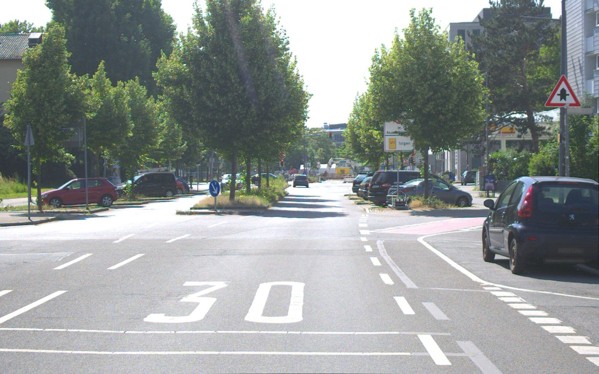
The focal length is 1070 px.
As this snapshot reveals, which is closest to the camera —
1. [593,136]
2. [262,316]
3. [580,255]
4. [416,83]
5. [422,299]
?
[262,316]

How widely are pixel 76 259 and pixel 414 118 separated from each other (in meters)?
26.8

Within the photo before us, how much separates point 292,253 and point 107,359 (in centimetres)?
1096

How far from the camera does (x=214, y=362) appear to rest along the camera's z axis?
28.1 ft

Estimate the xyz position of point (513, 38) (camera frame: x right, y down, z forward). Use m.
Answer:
(15.20, -10.11, 75.30)

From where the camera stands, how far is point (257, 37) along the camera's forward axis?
143 feet

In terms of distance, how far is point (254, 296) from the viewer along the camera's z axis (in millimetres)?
12955

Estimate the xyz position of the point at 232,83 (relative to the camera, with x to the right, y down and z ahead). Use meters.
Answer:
(-2.57, -3.95, 42.42)

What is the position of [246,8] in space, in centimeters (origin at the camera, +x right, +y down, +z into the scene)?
(-208, -703, 4334)

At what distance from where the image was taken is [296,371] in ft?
27.0

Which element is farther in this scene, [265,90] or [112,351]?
[265,90]

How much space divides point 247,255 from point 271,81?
23732mm

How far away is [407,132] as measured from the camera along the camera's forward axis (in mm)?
43445

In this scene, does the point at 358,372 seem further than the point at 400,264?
No

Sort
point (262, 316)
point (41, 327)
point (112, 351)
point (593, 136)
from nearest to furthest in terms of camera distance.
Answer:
point (112, 351)
point (41, 327)
point (262, 316)
point (593, 136)

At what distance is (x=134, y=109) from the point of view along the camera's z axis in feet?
181

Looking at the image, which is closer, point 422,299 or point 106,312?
point 106,312

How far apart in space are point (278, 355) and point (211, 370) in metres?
0.86

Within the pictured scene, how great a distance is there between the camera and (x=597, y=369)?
827 centimetres

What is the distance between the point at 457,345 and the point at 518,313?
237cm

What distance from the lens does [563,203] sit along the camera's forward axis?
15641mm

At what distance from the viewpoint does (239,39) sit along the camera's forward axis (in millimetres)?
42978

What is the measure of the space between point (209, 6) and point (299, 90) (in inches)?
218
